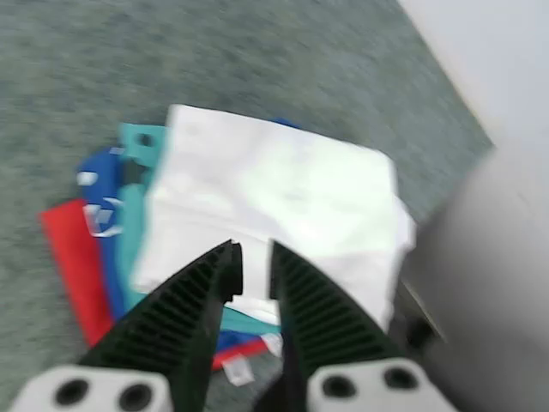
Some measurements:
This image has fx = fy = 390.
The straight-line distance between the white shirt at x=283, y=184 and pixel x=190, y=189 is 3 inches.
Relative to the camera, the white shirt at x=283, y=184 sits at a depth of 11 inches.
The photo places pixel x=287, y=160 at a depth of 11 inches.
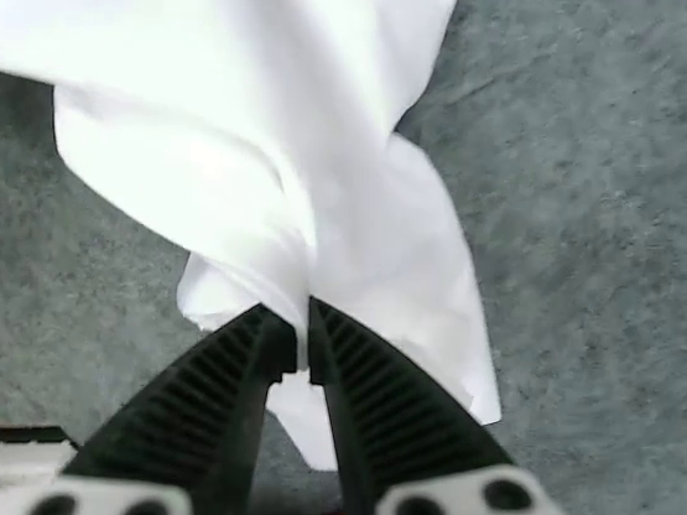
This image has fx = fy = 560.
The straight-line distance between pixel x=513, y=480 and pixel x=562, y=159 is 6 inches.
Relative to the camera, pixel x=513, y=480 sits at a depth of 3 inches.
The photo places pixel x=562, y=159 at a depth of 8 inches.
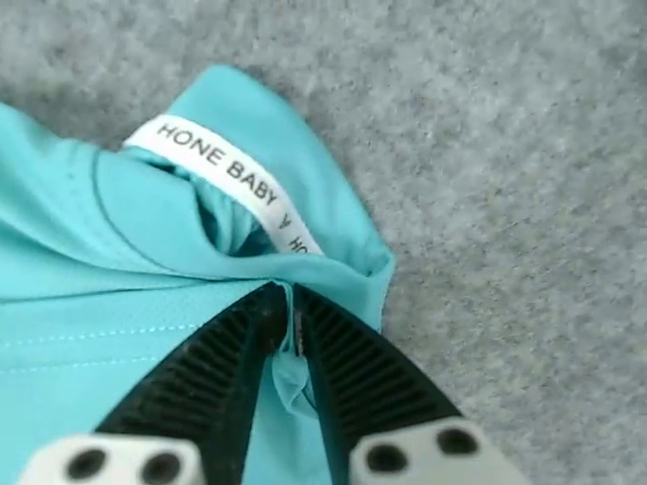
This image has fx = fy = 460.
The straight-line distance between pixel x=476, y=417 and pixel x=39, y=301 is 6 inches.
Relative to the camera, pixel x=39, y=301 sits at a depth of 5 inches.
The photo places the neck label at x=228, y=177 at a depth of 4 inches.
